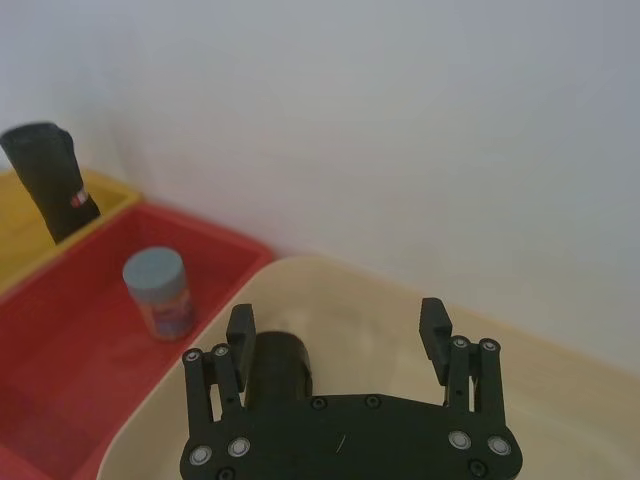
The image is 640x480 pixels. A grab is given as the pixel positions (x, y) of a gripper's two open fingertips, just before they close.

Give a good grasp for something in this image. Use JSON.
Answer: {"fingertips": [[122, 305], [199, 276]]}

